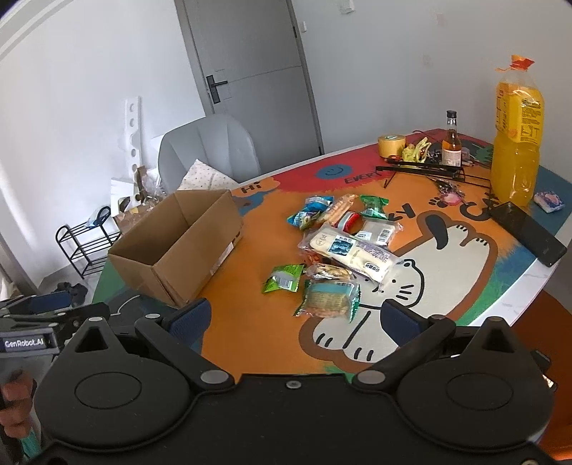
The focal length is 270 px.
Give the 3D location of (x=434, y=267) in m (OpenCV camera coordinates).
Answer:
(0.203, 0.045, 0.349)

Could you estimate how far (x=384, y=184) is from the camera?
574mm

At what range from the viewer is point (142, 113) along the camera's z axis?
1.652 m

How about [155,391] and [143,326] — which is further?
[143,326]

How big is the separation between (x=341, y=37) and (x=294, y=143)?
108.2 centimetres

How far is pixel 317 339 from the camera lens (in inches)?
11.95

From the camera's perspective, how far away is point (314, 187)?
0.629 m

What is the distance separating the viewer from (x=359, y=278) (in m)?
0.367

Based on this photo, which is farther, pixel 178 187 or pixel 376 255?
pixel 178 187

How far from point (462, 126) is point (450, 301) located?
2.711 feet

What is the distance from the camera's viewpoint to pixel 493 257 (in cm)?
32.8

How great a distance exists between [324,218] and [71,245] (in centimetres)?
259.7

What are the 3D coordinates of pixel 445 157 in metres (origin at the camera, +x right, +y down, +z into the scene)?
(0.372, -0.192, 0.564)

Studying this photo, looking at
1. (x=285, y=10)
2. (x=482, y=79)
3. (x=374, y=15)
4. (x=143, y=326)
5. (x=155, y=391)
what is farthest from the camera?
(x=285, y=10)

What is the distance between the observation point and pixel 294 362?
28.4 centimetres

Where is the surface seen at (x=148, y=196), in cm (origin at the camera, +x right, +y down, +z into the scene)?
(-107.7, -28.8, 174.9)

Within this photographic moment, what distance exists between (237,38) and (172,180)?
134.4cm

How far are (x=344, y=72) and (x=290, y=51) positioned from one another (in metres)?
0.678

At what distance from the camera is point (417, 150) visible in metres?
0.591

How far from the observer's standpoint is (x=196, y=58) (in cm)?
159.1

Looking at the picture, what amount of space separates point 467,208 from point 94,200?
247.3cm

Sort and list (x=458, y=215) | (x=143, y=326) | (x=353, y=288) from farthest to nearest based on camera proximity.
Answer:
(x=458, y=215)
(x=353, y=288)
(x=143, y=326)
